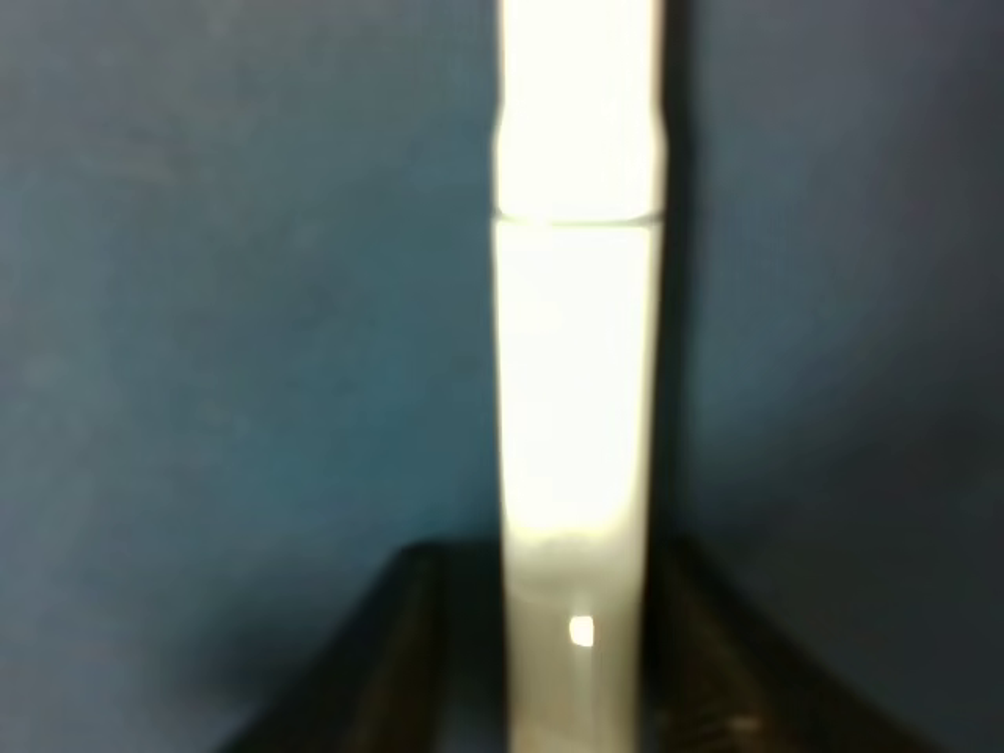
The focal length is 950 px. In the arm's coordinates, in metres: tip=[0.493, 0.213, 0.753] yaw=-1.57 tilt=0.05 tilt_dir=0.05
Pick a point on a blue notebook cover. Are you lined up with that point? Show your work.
Blue notebook cover: pixel (237, 314)
Where the gripper would land: (536, 614)
Error right in the image ≈ -0.033 m
Error up in the image ≈ 0.042 m
Image right, in the arm's axes = (cos(yaw), sin(yaw)) = (cos(-1.57), sin(-1.57)) = (0.001, -1.000)
Image up, in the arm's axes = (-sin(yaw), cos(yaw)) = (1.000, 0.001)
Move = error right * image right + error up * image up = -0.033 * (0.001, -1.000) + 0.042 * (1.000, 0.001) = (0.042, 0.033) m
Target = tip + move = (0.493, 0.213) + (0.042, 0.033) = (0.535, 0.246) m
Distance to move = sqrt(0.042^2 + 0.033^2) = 0.053 m
Lined up (within 0.02 m)? 0.053 >= 0.02, so no
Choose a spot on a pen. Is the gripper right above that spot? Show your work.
Pen: pixel (573, 361)
Where the gripper would land: (536, 614)
Error right in the image ≈ 0.003 m
Error up in the image ≈ 0.042 m
Image right, in the arm's axes = (cos(yaw), sin(yaw)) = (cos(-1.57), sin(-1.57)) = (0.001, -1.000)
Image up, in the arm's axes = (-sin(yaw), cos(yaw)) = (1.000, 0.001)
Move = error right * image right + error up * image up = 0.003 * (0.001, -1.000) + 0.042 * (1.000, 0.001) = (0.042, -0.003) m
Target = tip + move = (0.493, 0.213) + (0.042, -0.003) = (0.535, 0.210) m
Distance to move = sqrt(0.042^2 + (-0.003)^2) = 0.042 m
Lined up (within 0.02 m)? 0.042 >= 0.02, so no
